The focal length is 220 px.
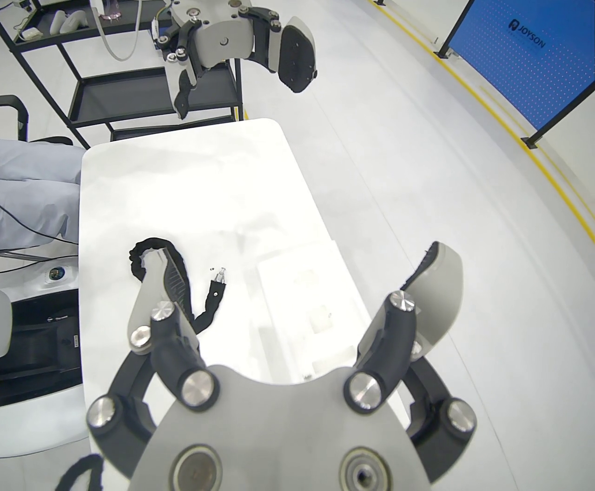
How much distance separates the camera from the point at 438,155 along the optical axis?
1684mm

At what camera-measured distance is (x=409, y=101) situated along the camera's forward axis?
1.943 meters

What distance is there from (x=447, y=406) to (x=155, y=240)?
0.583 m

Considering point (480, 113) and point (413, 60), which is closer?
point (480, 113)

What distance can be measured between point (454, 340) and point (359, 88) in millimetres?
2076

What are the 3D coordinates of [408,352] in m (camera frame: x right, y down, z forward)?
(0.039, 0.037, 0.069)

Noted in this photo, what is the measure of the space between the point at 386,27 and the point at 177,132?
11.281 ft

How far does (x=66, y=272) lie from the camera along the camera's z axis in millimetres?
690

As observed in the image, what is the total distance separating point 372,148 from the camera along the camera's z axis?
1.628 meters

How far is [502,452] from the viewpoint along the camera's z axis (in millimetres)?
888

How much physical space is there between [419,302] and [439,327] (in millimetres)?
10

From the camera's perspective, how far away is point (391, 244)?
130.7 centimetres

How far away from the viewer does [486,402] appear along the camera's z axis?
0.983m

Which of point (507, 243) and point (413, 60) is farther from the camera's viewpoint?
point (413, 60)

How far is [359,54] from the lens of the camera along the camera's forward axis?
86.81 inches

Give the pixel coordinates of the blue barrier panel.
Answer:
[525,51]

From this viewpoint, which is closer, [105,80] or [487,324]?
[105,80]

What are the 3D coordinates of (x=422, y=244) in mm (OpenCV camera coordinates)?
(816, 49, 1330)
